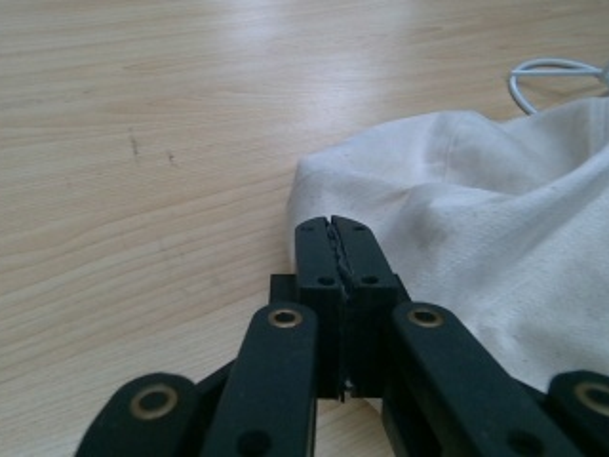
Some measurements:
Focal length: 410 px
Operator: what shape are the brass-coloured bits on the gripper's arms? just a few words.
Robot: round, like rings
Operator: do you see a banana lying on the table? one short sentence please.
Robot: no, there's no banana on the table.
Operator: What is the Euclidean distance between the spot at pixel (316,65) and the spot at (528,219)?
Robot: ~10.2 in.
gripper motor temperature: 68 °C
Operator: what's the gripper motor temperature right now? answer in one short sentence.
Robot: the gripper motor is at 68 °C.
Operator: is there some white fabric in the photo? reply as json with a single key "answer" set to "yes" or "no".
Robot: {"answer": "yes"}
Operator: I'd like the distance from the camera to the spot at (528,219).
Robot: ~6.3 in.
